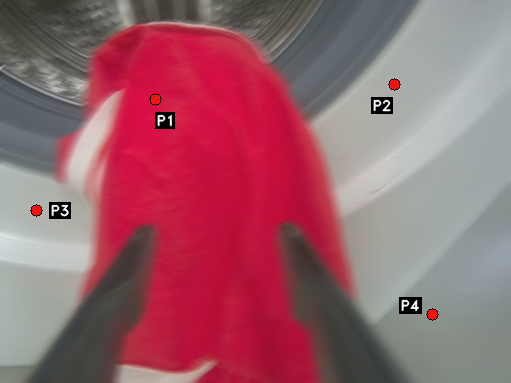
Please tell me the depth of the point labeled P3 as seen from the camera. 218 mm
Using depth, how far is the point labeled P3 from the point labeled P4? 652 mm
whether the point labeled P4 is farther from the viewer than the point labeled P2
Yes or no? Yes
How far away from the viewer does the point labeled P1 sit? 193 mm
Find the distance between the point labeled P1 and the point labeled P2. 151 mm
